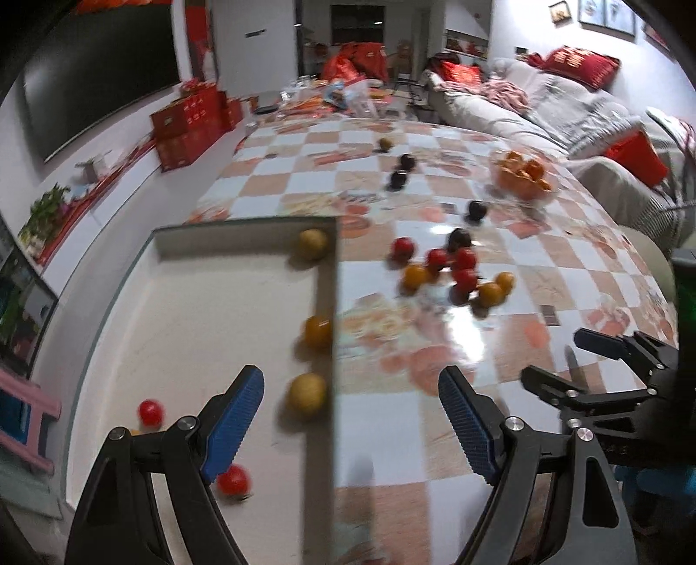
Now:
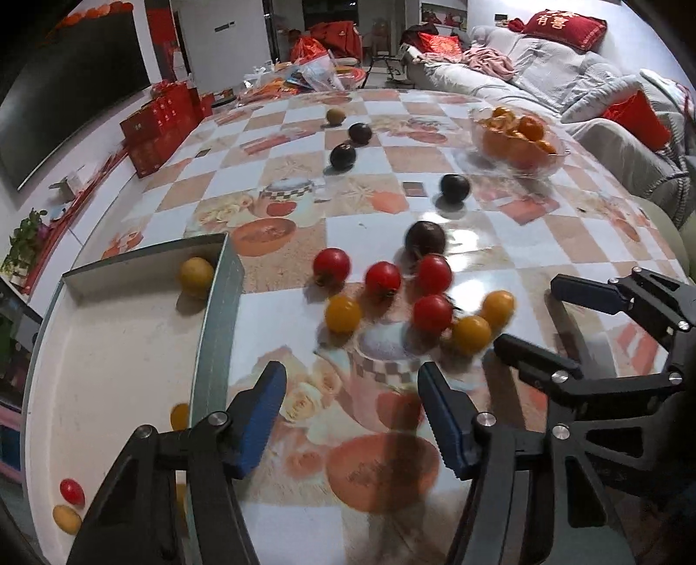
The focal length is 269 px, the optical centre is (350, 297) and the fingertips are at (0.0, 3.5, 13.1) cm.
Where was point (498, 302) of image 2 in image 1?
[505, 277]
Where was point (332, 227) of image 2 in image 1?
[397, 227]
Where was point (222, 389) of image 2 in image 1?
[336, 315]
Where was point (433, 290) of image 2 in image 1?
[466, 268]
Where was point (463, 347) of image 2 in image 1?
[484, 301]
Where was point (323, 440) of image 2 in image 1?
[406, 348]
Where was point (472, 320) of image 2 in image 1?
[490, 285]
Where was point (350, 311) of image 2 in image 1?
[420, 275]
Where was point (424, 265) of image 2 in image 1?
[460, 254]
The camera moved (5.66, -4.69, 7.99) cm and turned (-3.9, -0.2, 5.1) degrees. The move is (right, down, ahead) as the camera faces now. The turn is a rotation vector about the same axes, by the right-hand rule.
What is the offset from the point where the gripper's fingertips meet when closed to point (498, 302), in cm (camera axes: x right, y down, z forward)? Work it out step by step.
Match in image 1: (505, 277)
Lens distortion: too large to triangulate
Depth by eye ≈ 13.0 cm
Right of the camera ≈ 8.0 cm
Down from the camera ≈ 0.3 cm
Offset = (right, down, depth) - fingertips = (8.0, 0.3, 13.0) - (0.0, 3.5, 13.1) = (8.0, -3.2, -0.1) cm
Between the fingers? no
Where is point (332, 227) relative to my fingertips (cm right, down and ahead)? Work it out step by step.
Match in image 1: (397, 227)
Lens distortion: small
Without the rotation = (397, 227) rotated by (3.9, 0.2, -5.1) degrees = (392, 203)
Disparity in x = 392 - 332 = 60 px
Pixels from centre = 392 - 350 = 42 px
Depth = (focal length * move right - pixels from centre * move ahead) / disparity = (269 * 5.66 - 42 * 7.99) / 60 = (1522.54 - 335.58) / 60 = 1186.96 / 60 = 19.8 cm
Right of the camera ≈ -1.4 cm
Down from the camera ≈ -5.3 cm
Offset = (right, down, depth) - fingertips = (-1.4, -5.3, 19.8) - (0.0, 3.5, 13.1) = (-1.4, -8.8, 6.7) cm
Between the fingers? no
